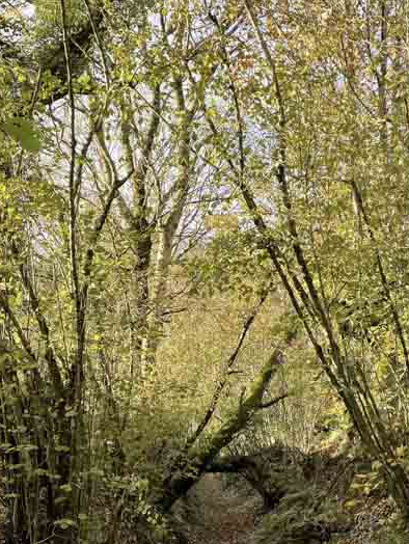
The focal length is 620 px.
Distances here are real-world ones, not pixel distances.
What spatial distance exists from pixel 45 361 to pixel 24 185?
5.42ft

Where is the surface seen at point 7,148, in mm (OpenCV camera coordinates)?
(-1548, -955, 5066)

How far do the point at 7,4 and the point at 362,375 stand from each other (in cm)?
884

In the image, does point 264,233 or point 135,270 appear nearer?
point 264,233

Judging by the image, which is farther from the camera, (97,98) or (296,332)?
(296,332)

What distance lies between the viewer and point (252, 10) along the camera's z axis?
18.6ft

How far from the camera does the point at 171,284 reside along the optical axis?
9379 millimetres

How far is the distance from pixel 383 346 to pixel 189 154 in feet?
9.06

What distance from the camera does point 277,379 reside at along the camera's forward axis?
1352 centimetres

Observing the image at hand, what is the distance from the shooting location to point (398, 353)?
5889mm

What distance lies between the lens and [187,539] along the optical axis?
38.1 ft

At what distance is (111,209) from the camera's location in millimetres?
6825

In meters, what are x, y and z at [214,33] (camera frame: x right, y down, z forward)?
(0.11, -2.38, 6.53)

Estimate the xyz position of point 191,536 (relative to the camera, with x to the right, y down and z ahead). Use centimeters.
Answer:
(-27, 548, 1243)

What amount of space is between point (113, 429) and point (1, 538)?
145 cm

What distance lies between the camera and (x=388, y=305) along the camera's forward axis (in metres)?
5.58

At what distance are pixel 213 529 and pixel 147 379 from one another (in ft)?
30.9

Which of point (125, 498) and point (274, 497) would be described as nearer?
point (125, 498)

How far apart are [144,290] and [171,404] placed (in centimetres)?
165

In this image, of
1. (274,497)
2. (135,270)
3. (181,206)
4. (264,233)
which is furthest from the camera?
(274,497)

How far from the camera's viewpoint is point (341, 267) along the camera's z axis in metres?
5.74

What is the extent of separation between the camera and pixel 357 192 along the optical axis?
5510 millimetres

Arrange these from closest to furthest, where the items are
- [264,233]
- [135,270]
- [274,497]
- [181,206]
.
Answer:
[264,233] → [135,270] → [181,206] → [274,497]
